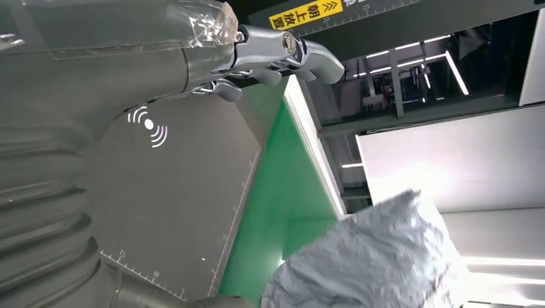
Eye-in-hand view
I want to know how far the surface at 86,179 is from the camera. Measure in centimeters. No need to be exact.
21 centimeters

